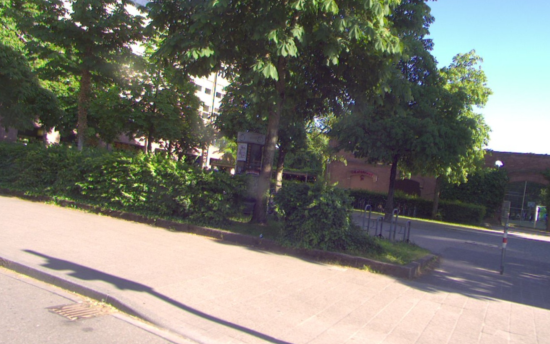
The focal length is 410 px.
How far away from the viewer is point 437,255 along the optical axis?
9.47 m

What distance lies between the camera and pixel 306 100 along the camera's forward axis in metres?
13.7

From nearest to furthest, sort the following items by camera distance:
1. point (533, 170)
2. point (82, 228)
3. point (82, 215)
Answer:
point (82, 228)
point (82, 215)
point (533, 170)

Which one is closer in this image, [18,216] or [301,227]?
[301,227]

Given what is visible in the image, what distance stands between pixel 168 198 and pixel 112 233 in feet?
6.15

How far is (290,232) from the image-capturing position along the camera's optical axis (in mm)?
8586

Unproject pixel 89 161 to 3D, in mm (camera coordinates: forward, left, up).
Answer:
(12199, 5217, 261)

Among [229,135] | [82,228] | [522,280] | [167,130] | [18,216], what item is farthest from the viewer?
[167,130]

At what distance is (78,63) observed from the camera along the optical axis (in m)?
14.5

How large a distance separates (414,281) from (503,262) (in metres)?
3.93

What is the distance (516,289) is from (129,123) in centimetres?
2586

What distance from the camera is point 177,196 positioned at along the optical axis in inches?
407

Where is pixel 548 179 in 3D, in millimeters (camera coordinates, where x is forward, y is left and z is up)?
(33067, -22929, -587)

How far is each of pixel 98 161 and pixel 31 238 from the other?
15.1 ft

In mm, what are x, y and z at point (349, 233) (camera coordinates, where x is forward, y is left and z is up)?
(8731, -1608, -1271)

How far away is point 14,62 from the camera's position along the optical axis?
18.1m

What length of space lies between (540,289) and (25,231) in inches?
379

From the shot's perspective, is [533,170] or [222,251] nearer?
[222,251]

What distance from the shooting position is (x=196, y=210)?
9.90 metres

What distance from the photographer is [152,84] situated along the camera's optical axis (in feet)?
98.1

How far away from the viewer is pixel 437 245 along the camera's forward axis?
12034 millimetres

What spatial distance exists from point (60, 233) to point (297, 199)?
15.1ft

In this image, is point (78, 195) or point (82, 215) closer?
point (82, 215)
